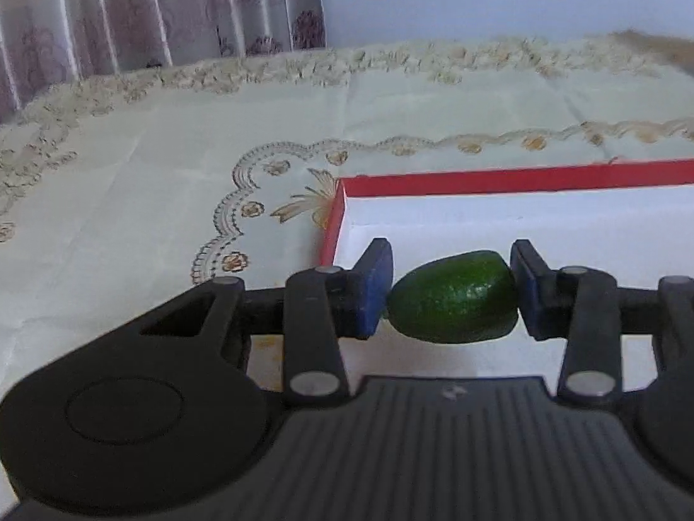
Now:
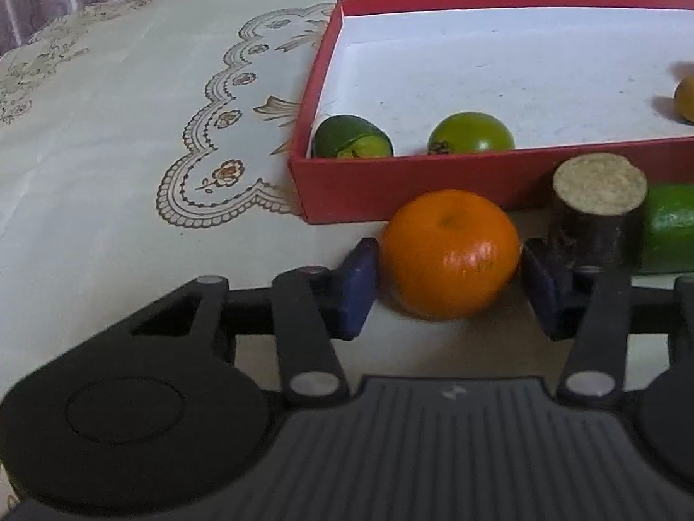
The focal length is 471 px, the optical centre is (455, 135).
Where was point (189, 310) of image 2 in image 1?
on the gripper
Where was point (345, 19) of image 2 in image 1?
[349, 201]
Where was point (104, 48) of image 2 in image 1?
[91, 159]
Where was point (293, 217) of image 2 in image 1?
hidden
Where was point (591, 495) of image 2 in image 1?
on the gripper
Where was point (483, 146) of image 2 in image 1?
hidden
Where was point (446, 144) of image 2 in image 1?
hidden
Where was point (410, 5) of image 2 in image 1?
[425, 188]
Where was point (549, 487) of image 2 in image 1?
on the gripper
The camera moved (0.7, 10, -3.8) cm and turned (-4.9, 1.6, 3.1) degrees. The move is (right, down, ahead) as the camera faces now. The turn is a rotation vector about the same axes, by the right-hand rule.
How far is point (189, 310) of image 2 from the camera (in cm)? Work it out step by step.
Match in image 1: it moves with the camera, so can't triangulate
Depth by eye ≈ 8.2 cm
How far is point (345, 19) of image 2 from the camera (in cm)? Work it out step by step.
Match in image 1: (349, 201)
Lens distortion: small
With the camera's turn undone = (349, 201) rotated by (4.9, -1.6, -3.1) degrees = (339, 167)
Shift in y = 167 − 19 = 148 px
Pixels from centre = 167 − 135 = 32 px
Depth = (focal length × move down − pixels from centre × move ahead) ÷ shift = (471 × 10 − 32 × (-3.8)) ÷ 148 = (4710 − (-121.6)) ÷ 148 = 4831.6 ÷ 148 = 32.6 cm
